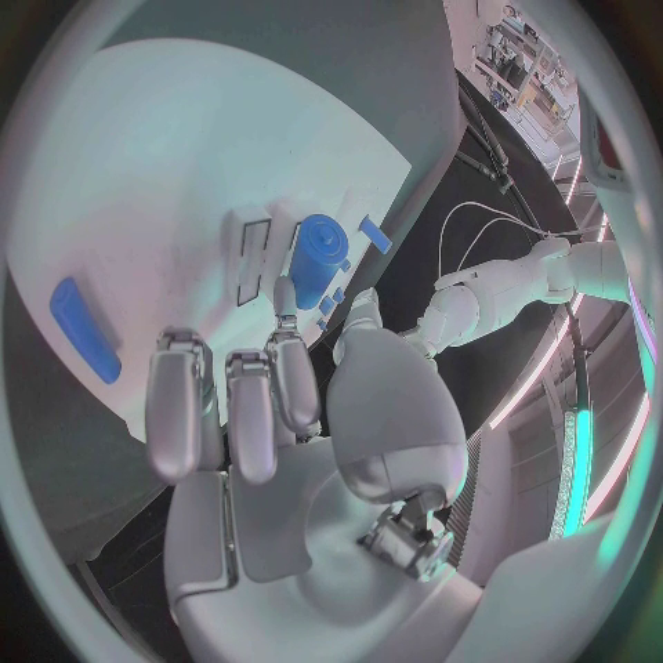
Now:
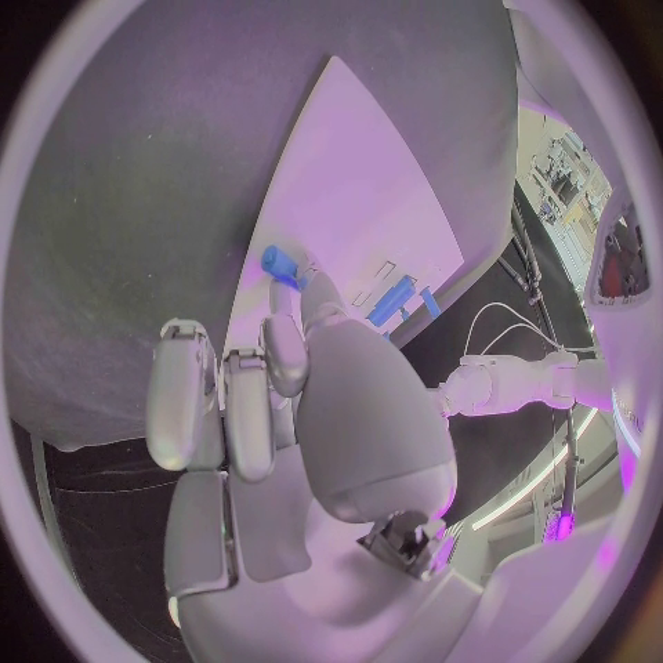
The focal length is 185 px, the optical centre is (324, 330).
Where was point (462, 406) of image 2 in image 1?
[449, 341]
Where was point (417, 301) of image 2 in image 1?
[362, 244]
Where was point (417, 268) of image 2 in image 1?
[335, 204]
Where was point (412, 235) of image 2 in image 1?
[288, 164]
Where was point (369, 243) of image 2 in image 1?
[205, 225]
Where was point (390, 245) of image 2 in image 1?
[251, 201]
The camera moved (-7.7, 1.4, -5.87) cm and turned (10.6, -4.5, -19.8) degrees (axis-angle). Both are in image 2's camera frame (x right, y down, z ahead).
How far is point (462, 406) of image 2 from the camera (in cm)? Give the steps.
In image 1: (449, 341)
Lens distortion: too large to triangulate
Depth by eye ≈ 31.3 cm
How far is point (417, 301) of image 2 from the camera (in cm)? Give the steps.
In image 1: (362, 244)
Lens distortion: too large to triangulate
Depth by eye ≈ 33.7 cm
